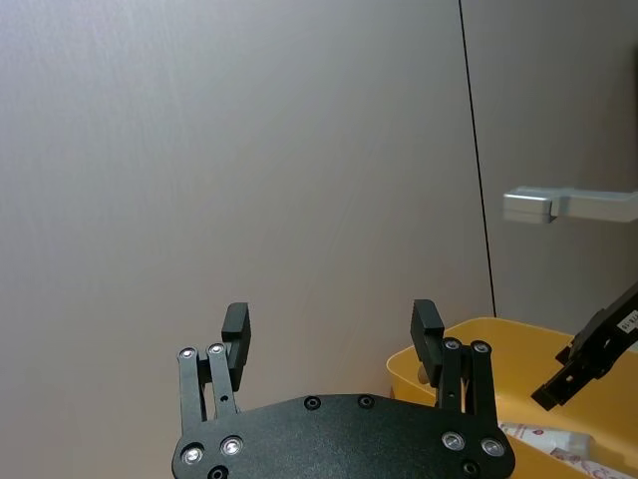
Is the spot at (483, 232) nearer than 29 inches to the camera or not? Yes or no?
yes
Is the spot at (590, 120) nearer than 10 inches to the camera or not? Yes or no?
no
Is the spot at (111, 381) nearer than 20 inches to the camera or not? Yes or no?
yes
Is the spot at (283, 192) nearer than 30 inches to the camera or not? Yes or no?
yes
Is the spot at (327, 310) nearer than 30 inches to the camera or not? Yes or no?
yes
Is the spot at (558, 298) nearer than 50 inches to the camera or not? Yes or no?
yes
